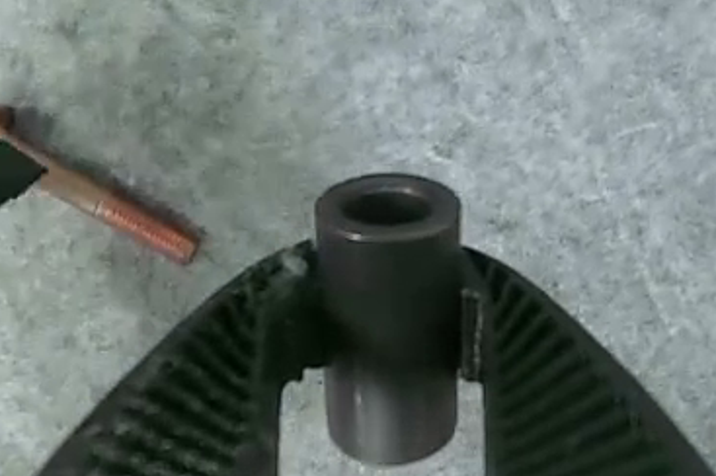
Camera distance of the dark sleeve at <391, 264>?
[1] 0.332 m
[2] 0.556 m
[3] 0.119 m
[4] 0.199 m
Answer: 3
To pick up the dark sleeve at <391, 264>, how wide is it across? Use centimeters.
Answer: 1.9 cm
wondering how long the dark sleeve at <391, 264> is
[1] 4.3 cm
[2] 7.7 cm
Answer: 1
